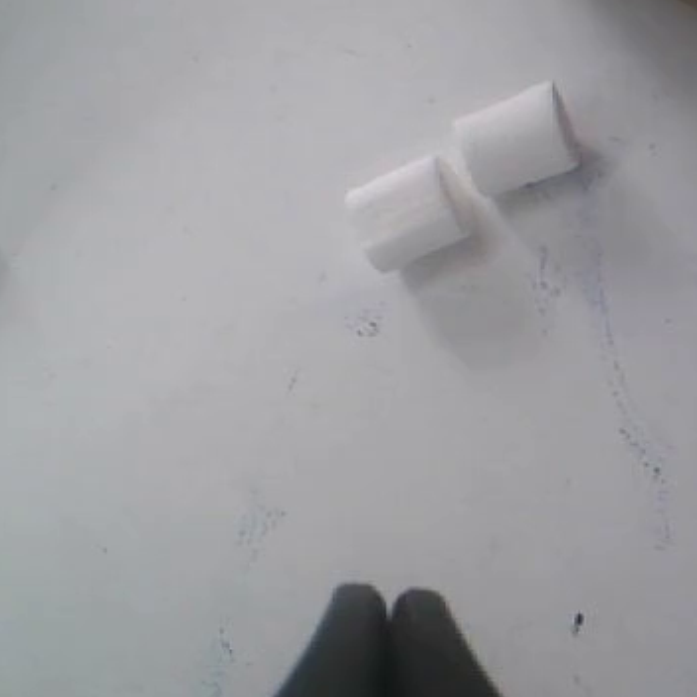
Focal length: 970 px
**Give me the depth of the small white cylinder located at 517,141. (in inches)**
9.5 inches

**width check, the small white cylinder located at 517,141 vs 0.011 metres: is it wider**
yes

